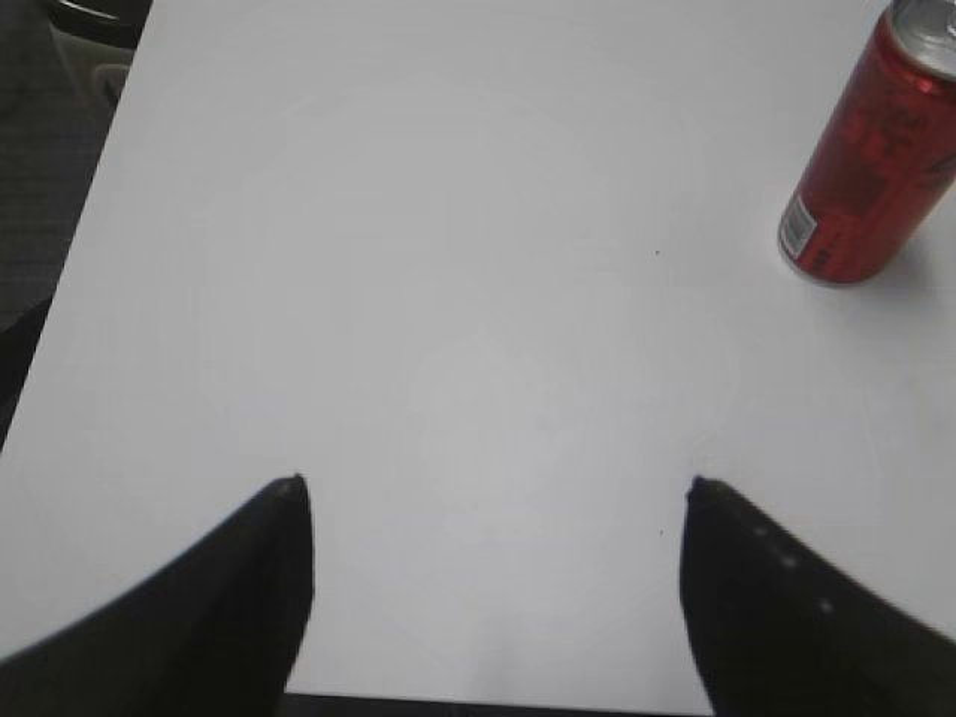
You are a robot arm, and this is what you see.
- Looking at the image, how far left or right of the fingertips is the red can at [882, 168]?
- 0.156 m right
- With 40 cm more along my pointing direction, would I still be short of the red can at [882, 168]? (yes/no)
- no
